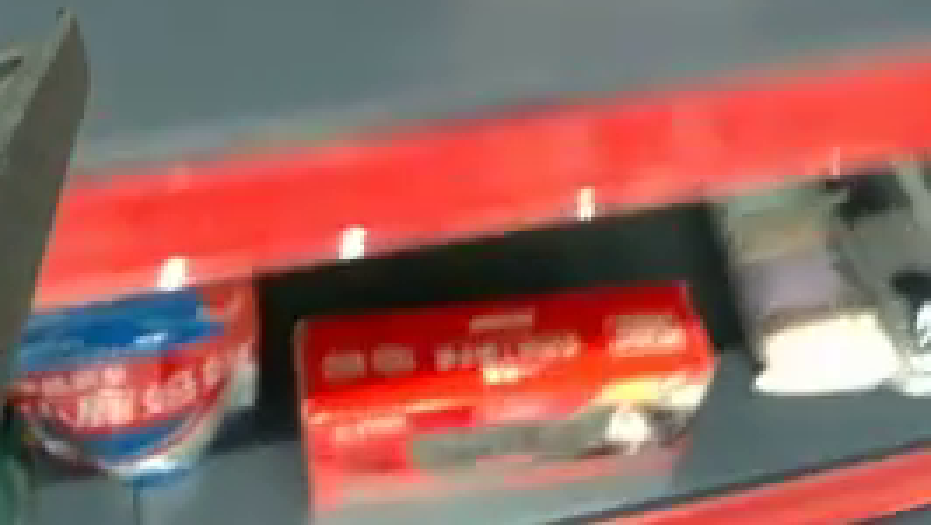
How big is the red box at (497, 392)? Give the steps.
Real size ≈ 23.6 cm
Opposite edges: (301, 414), (711, 369)
Size in pixels = sqrt((711 - 301)^2 + (414 - 369)^2) = 412 px
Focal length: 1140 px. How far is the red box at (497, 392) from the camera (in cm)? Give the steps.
Distance = focal length * real size / size in pixels = 1140 * 23.6 / 412 = 65.3 cm
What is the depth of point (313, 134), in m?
0.379
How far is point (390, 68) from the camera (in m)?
0.402
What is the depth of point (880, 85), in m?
0.422
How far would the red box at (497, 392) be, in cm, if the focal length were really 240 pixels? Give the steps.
Distance = focal length * real size / size in pixels = 240 * 23.6 / 412 = 13.7 cm
